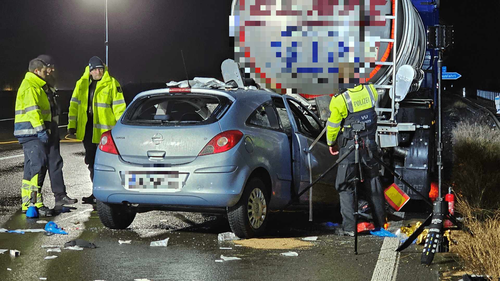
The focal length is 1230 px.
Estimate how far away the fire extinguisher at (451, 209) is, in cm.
1135.2
